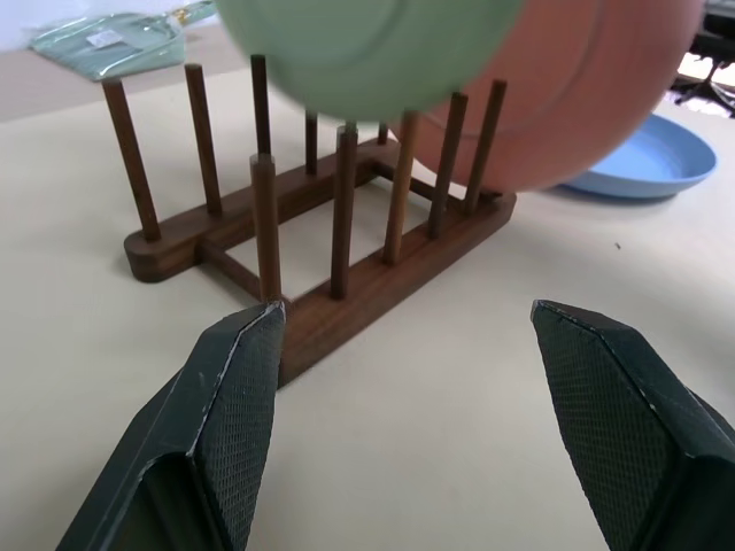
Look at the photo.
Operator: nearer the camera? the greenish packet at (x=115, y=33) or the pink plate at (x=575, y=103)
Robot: The pink plate is closer to the camera.
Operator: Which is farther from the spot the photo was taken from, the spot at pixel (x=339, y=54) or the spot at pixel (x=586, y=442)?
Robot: The spot at pixel (x=339, y=54) is further away.
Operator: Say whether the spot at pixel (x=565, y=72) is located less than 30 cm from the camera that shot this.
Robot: yes
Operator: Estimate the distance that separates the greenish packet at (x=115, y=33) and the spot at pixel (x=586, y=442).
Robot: 59.5 cm
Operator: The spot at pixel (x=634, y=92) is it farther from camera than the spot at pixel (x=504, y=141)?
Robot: no
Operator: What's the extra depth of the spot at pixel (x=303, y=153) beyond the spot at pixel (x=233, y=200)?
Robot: My estimate is 8.6 cm.
